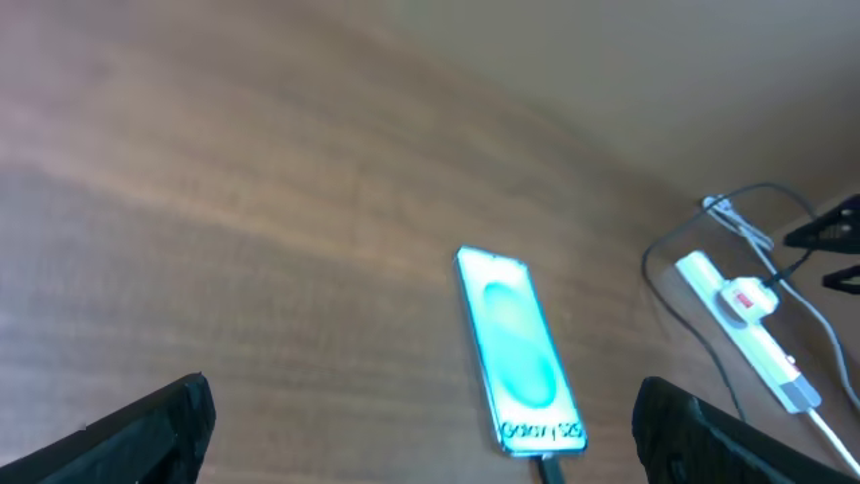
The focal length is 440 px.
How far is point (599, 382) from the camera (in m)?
0.33
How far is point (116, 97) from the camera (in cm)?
25.3
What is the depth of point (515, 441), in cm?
24.5
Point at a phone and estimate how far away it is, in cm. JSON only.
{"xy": [539, 425], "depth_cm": 26.1}
